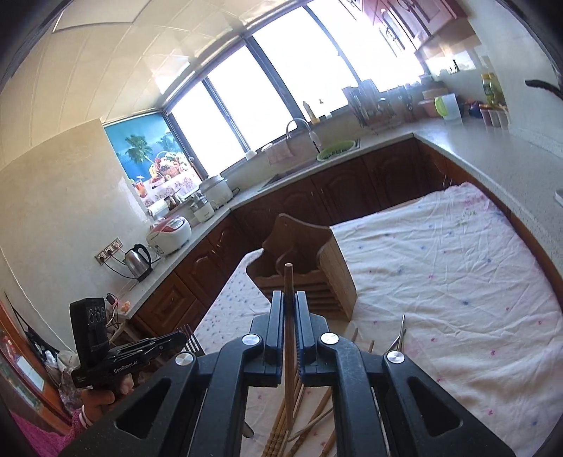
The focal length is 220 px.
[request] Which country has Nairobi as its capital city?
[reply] Kenya
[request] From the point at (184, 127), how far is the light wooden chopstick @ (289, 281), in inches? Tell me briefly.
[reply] Estimated: 109.6 inches.
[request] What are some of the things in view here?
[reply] Brown container, sticks, utensils, kettle, sink tap, cabinets, windows, wall picture
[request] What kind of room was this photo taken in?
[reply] It was taken in a kitchen.
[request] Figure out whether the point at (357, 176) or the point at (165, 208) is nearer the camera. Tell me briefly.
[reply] The point at (357, 176) is nearer the lens.
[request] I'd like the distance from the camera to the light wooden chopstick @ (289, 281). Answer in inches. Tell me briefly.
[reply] Estimated at 4.9 inches.
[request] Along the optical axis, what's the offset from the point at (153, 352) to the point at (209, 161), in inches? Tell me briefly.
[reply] About 84.8 inches further away.
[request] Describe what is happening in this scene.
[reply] A gripper is holding a thin brown stick upright over a table covered with a pale patterned cloth. A brown open container stands on the table, and several sticks and utensils lie nearby. Behind it are a kitchen counter, dark wooden cabinets and bright windows.
